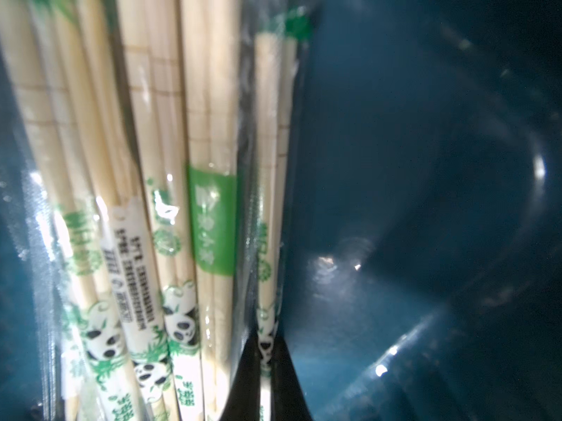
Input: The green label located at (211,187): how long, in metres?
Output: I'd guess 0.026 m.
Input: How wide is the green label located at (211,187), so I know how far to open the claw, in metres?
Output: Roughly 0.011 m.
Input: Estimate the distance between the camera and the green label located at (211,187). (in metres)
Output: Roughly 0.055 m.
